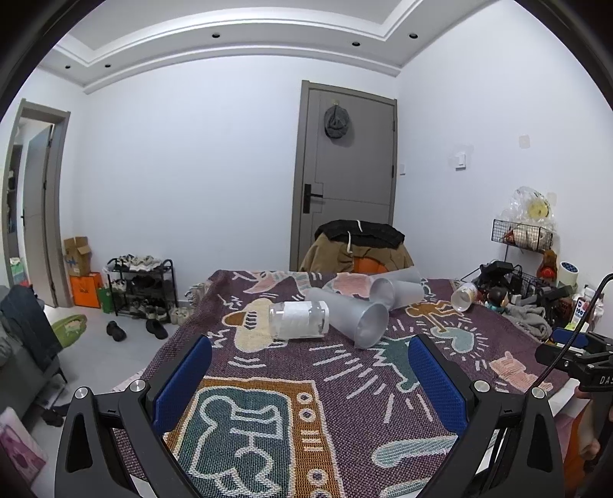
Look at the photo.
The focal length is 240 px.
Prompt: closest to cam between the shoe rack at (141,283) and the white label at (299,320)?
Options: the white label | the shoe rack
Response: the white label

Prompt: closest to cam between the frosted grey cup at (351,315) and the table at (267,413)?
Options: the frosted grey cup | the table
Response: the table

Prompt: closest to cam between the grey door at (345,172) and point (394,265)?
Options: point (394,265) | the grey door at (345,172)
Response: point (394,265)

